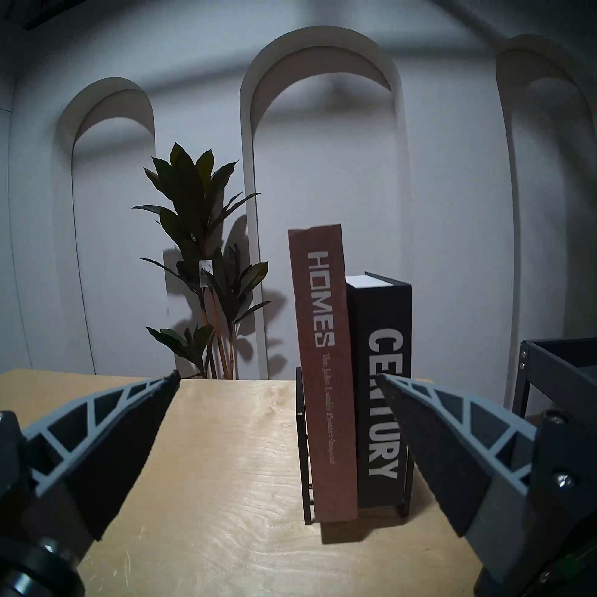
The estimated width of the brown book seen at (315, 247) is 4.0 centimeters.
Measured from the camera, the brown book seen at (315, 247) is 21.8 centimeters away.
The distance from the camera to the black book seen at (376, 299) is 23.3 centimeters.
